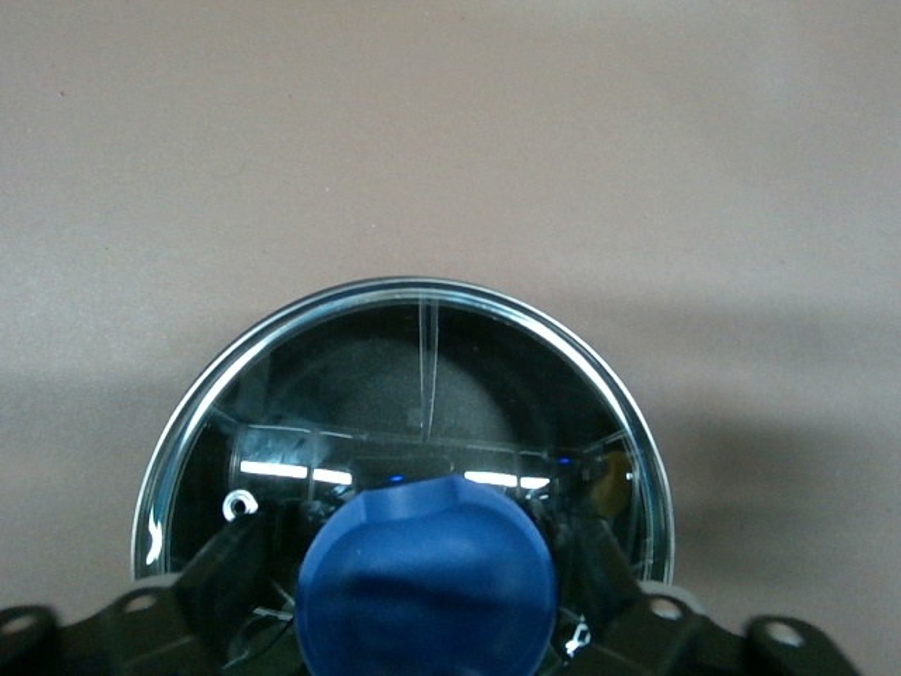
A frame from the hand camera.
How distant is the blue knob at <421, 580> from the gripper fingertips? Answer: The distance separating the blue knob at <421, 580> from the fingertips is 4.1 centimetres.
